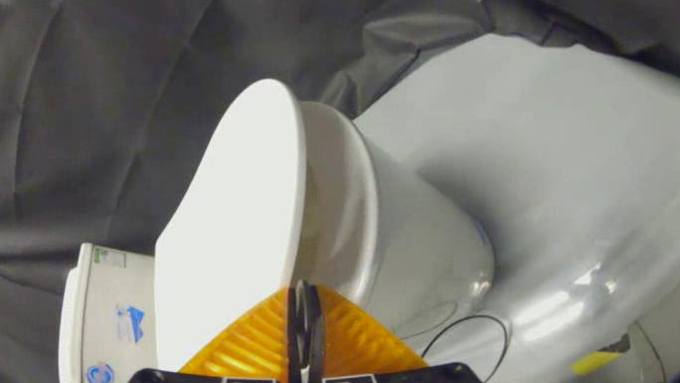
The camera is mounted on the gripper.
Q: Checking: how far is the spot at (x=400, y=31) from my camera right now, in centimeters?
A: Close to 77.3 cm.
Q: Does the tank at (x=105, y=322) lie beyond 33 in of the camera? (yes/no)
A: no
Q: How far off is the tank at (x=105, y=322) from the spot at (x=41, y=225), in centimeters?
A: Roughly 86.0 cm in a straight line.
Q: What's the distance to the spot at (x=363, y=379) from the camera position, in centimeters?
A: Depth: 7.7 cm.
